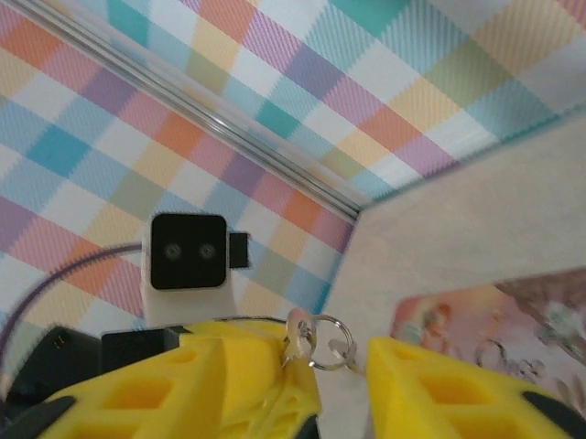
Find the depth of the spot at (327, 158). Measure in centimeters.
83.1
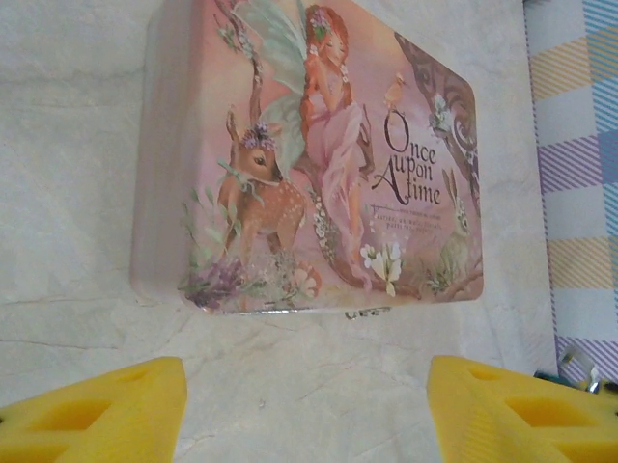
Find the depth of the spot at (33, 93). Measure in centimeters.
18.7
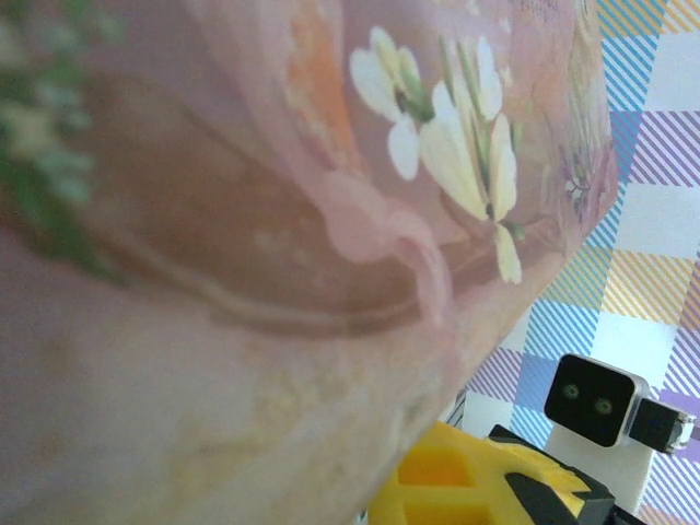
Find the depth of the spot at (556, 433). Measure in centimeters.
24.6
